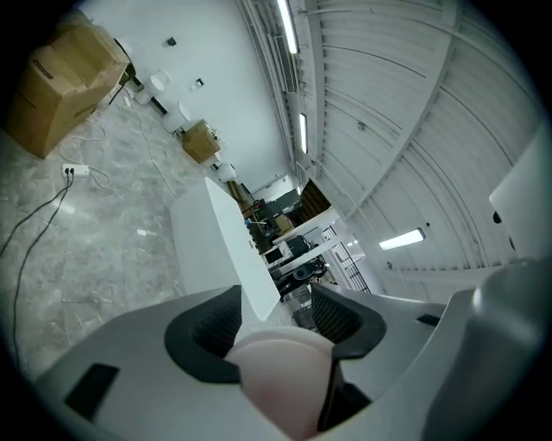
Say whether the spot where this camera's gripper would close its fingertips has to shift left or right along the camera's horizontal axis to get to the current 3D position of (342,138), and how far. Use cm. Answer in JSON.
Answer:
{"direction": "right", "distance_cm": 134.2}

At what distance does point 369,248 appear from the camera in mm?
3146

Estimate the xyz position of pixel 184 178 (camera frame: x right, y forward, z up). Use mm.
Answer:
(-1465, 1810, 698)

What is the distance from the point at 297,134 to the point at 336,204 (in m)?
2.525

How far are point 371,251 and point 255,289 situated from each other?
3.561m

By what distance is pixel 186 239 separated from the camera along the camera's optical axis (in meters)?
1.070

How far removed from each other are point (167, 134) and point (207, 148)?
890 mm

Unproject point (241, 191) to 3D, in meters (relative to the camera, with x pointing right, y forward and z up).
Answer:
(-1.237, 4.783, 1.140)

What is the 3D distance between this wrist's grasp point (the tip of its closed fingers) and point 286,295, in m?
3.428

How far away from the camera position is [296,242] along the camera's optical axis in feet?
12.717

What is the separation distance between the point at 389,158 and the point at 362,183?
113.3 cm

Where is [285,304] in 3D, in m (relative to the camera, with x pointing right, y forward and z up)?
(0.272, 3.062, -2.168)

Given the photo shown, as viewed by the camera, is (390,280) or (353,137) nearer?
(353,137)

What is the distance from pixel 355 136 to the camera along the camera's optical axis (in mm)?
1835

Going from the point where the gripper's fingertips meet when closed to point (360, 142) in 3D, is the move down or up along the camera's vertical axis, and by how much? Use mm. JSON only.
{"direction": "up", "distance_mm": 1432}

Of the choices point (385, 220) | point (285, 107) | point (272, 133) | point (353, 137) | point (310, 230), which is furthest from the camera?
point (310, 230)

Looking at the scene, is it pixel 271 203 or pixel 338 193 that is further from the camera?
pixel 271 203

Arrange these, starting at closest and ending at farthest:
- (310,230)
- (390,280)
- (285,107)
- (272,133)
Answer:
(390,280) < (285,107) < (272,133) < (310,230)

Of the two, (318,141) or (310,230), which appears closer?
(318,141)

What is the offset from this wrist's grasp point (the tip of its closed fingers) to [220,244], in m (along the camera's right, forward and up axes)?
(-0.434, 0.862, -0.124)

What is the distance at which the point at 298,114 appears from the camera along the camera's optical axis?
9.711 ft

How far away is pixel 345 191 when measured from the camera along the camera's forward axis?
2.785 m

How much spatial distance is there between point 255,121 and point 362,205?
362.1 centimetres

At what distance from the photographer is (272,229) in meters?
3.769

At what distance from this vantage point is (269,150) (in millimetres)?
4279

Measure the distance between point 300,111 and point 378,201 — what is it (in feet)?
8.851

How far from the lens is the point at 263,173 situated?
5145 millimetres
